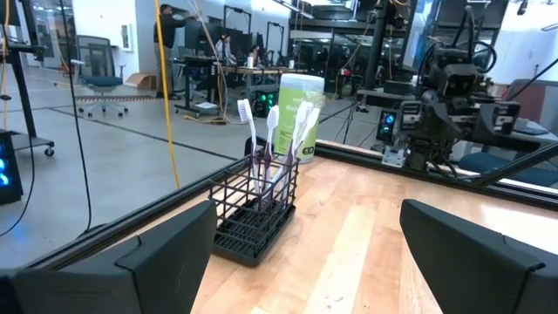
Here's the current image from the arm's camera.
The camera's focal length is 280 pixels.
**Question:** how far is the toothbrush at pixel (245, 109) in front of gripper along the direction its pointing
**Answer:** 28.4 centimetres

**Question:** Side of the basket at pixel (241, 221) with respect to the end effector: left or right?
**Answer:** Left

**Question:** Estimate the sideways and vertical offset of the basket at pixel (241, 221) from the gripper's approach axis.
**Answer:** Left 7.1 centimetres and down 17.5 centimetres

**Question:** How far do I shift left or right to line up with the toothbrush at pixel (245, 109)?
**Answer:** Left 6.0 centimetres

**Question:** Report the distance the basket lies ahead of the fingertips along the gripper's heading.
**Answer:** 26.9 centimetres

